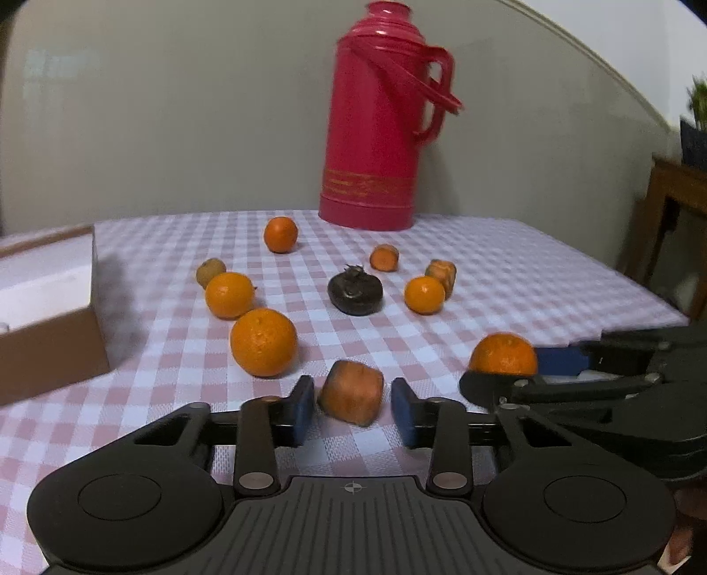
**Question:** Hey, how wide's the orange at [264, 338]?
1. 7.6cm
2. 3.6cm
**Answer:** 2. 3.6cm

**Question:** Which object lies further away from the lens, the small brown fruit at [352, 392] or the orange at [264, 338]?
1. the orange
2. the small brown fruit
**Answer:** 1. the orange

